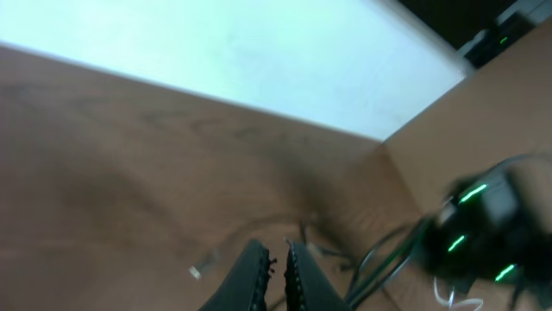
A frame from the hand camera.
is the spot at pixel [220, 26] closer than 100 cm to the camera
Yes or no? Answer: Yes.
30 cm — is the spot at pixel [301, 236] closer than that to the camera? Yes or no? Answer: No.
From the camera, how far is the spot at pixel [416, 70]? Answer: 81.5 cm.
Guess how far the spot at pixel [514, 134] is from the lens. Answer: 78.7 cm.
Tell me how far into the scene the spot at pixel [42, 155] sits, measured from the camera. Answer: 39.1 cm.
